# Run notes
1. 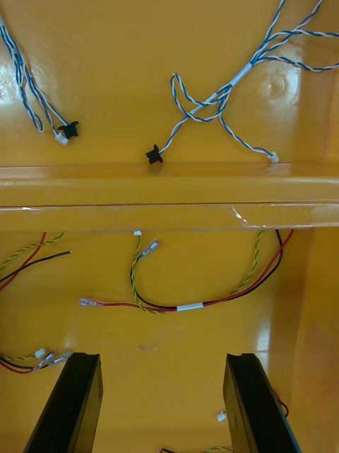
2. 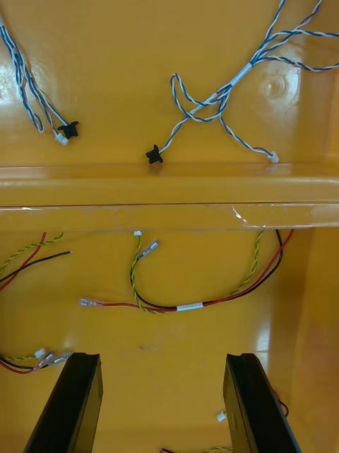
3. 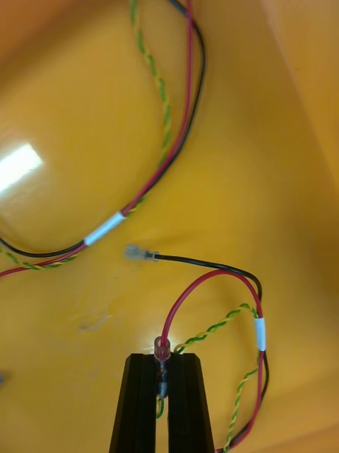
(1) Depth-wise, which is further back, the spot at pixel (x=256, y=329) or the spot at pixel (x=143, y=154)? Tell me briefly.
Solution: The farther one is the spot at pixel (x=256, y=329).
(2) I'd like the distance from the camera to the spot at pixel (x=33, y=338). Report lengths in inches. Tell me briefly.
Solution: 6.2 inches or so.
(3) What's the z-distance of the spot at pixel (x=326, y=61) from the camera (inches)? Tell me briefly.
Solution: Looks like 4.0 inches.
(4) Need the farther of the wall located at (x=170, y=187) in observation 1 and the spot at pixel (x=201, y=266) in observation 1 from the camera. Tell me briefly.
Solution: That would be the spot at pixel (x=201, y=266) in observation 1.
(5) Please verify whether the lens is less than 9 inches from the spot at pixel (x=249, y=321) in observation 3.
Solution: Yes.
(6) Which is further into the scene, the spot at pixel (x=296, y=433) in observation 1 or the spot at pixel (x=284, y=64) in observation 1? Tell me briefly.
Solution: I think the spot at pixel (x=296, y=433) in observation 1.
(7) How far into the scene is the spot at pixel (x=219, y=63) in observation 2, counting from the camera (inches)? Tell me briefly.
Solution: The spot at pixel (x=219, y=63) in observation 2 sits about 7.8 inches away.
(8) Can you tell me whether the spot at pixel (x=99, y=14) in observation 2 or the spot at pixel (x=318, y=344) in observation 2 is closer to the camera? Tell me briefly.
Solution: The spot at pixel (x=99, y=14) in observation 2, it seems.
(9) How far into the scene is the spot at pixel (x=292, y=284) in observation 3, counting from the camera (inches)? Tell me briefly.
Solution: Estimated at 5.7 inches.
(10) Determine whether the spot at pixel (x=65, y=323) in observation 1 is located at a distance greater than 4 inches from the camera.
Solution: Yes.
